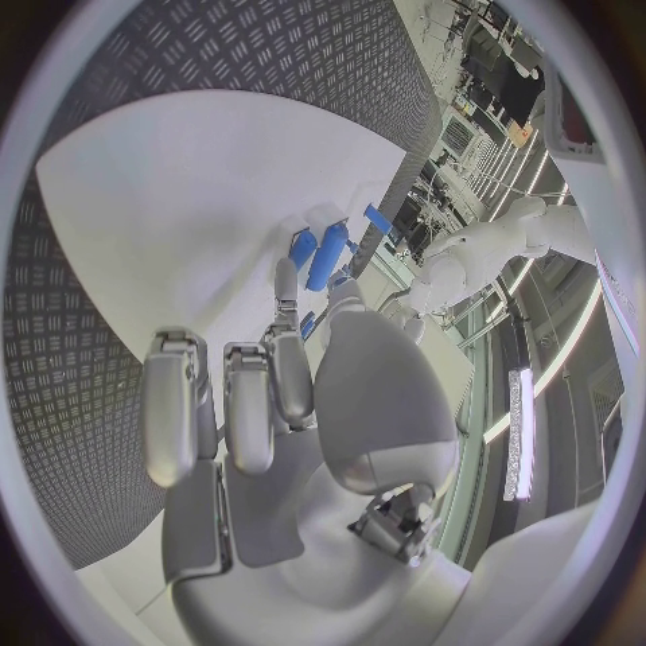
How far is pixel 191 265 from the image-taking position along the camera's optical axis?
0.079 meters

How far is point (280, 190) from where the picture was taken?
0.320 ft

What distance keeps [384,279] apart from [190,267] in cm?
135.2

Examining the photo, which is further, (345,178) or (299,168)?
(345,178)

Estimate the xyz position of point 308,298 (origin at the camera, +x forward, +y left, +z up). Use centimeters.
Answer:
(29.9, 1.4, 3.2)

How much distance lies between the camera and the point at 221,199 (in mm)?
71

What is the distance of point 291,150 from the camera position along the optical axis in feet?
0.275

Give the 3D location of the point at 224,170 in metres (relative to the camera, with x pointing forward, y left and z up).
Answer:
(0.063, 0.041, 0.054)

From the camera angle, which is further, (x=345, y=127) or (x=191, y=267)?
(x=345, y=127)

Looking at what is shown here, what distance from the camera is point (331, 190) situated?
0.142 meters

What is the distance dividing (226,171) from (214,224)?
0.072 feet

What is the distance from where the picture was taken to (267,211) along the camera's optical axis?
0.100m

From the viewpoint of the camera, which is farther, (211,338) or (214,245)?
(211,338)

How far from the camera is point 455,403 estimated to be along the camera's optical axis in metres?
1.113

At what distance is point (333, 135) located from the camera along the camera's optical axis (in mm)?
99

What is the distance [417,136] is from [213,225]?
0.376 metres

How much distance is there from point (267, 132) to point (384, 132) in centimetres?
15.5

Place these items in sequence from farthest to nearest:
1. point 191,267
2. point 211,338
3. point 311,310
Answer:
point 311,310 → point 211,338 → point 191,267

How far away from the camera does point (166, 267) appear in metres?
0.066

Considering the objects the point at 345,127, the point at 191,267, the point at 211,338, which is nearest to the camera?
the point at 191,267

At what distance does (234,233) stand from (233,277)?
28 mm

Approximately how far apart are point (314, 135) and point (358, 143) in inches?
2.45

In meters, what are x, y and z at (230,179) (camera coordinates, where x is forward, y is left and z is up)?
(0.069, 0.040, 0.054)
